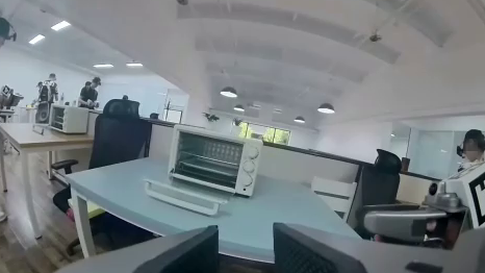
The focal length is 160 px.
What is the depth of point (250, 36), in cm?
349.7
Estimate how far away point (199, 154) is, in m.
0.956
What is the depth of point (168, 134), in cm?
120.4
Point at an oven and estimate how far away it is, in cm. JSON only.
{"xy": [214, 163], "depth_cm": 94.9}
